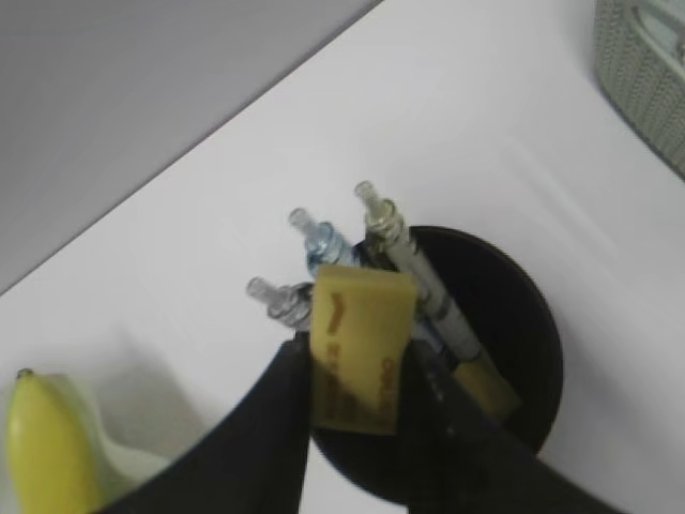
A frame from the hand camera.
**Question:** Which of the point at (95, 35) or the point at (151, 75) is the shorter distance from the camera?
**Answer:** The point at (95, 35)

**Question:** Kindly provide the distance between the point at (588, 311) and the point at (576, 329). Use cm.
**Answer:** 1.0 cm

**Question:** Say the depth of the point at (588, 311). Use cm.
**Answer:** 24.8 cm

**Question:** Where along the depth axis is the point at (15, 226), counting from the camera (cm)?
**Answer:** 29.6 cm

